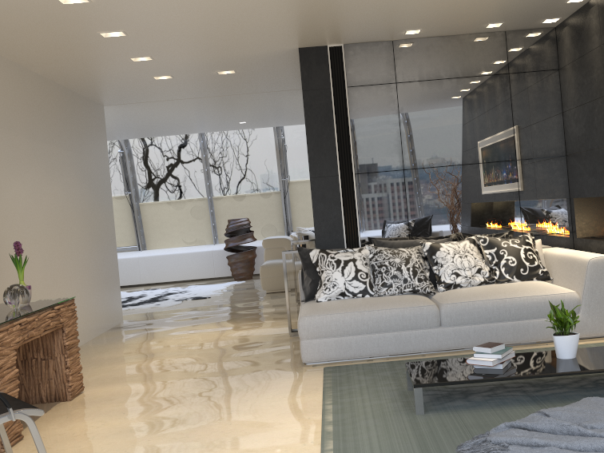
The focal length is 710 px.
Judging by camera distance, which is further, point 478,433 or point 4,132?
point 4,132

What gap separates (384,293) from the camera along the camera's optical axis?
6192mm

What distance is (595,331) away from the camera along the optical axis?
5700 millimetres

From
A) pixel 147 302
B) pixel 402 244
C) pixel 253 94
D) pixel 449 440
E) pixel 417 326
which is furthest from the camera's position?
pixel 147 302

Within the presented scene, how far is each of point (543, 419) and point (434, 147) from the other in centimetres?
503

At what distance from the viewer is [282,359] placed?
6.18 metres

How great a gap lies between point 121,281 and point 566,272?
10.6 m

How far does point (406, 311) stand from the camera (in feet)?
18.8

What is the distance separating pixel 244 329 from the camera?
26.2 feet

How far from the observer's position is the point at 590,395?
13.8 ft

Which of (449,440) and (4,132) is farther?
(4,132)

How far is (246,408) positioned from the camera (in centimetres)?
471

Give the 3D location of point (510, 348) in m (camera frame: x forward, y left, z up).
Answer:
(4.45, -1.32, -0.77)

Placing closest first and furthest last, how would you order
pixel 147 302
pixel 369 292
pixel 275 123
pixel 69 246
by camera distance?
pixel 369 292 → pixel 69 246 → pixel 147 302 → pixel 275 123

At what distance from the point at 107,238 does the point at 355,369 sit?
487 cm

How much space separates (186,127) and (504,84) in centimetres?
676

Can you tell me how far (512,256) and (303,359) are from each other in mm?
2167

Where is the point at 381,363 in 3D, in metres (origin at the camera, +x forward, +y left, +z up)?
(5.58, -0.63, -1.08)

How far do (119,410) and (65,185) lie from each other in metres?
3.62

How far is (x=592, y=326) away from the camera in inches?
224

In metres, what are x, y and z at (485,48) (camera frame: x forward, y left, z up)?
(7.05, -1.85, 1.80)

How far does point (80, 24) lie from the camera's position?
5.70 metres

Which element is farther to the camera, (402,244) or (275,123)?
(275,123)
